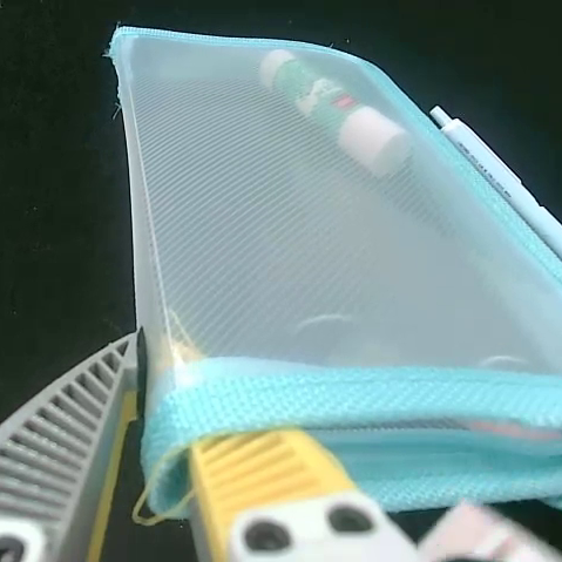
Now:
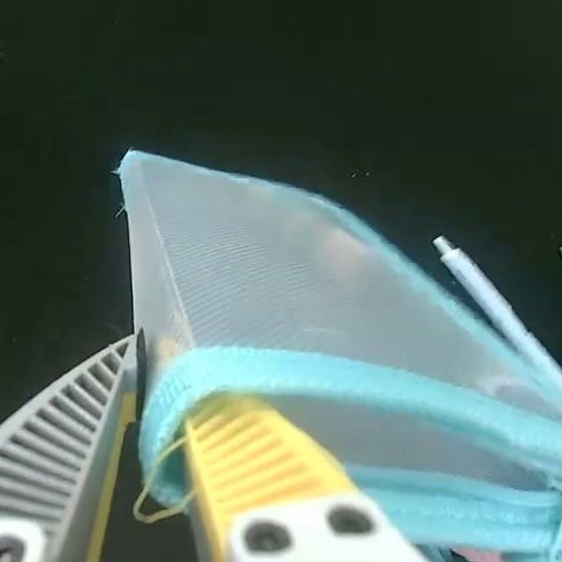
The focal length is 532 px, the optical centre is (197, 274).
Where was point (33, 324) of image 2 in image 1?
out of view
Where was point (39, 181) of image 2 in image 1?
out of view
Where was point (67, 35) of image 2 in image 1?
out of view
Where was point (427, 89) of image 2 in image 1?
out of view
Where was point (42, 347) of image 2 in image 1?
out of view
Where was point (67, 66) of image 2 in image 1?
out of view
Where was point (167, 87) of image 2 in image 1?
out of view
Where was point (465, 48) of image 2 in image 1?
out of view
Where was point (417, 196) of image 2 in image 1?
[402, 61]
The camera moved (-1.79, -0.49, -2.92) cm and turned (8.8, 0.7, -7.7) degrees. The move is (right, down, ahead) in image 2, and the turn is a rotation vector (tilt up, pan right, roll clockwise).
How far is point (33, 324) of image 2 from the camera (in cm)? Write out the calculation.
Same point in image 1: out of view, so can't triangulate
Depth by eye ≈ 26.2 cm
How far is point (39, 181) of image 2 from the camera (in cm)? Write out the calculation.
Same point in image 1: out of view, so can't triangulate
Depth by eye ≈ 28.6 cm
